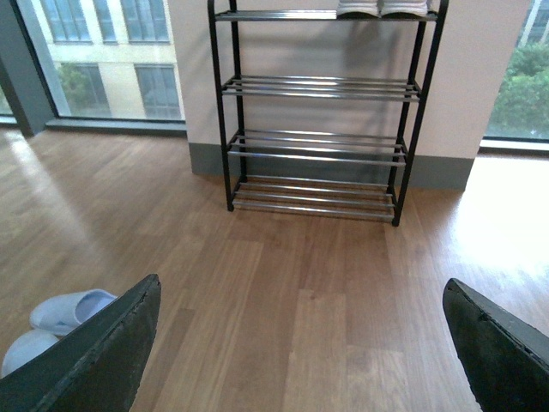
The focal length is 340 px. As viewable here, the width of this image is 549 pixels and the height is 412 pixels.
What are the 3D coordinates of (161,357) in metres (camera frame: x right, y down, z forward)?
(-0.213, 0.278, 0.640)

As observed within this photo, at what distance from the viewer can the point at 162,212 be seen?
106.1 cm

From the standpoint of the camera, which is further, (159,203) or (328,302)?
(159,203)

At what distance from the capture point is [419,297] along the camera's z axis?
29.66 inches

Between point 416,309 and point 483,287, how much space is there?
0.592 ft

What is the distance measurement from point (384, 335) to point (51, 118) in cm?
181.3

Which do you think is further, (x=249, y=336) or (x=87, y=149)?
(x=87, y=149)

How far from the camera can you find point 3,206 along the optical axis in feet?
3.571

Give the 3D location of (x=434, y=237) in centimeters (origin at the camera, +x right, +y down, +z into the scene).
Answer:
(43.8, 7.5, 93.3)

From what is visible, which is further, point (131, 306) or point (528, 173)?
point (528, 173)

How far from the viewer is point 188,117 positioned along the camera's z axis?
1.176 m

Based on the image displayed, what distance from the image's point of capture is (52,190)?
46.35 inches

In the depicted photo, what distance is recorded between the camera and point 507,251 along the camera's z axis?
87.6 cm

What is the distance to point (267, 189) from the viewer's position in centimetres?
117.1

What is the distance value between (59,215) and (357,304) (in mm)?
916

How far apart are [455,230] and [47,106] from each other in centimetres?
184.8

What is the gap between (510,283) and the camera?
0.778 m

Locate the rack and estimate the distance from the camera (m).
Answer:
[317,86], 0.974 m
